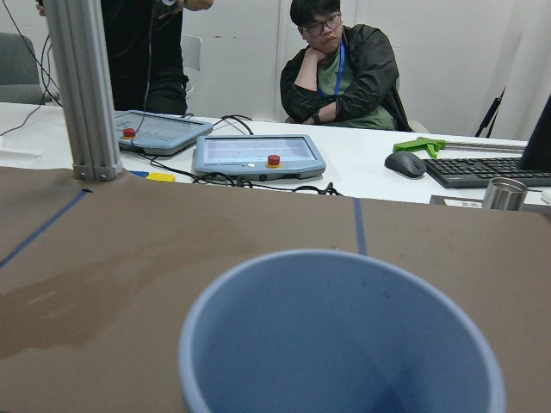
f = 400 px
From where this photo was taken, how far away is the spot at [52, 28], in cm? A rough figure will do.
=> 51
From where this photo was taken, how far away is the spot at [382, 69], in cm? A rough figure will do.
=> 155
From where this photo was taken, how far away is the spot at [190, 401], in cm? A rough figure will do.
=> 12
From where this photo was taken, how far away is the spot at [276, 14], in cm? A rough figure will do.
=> 222
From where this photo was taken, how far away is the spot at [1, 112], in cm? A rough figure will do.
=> 124
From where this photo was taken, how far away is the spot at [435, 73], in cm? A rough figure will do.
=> 230
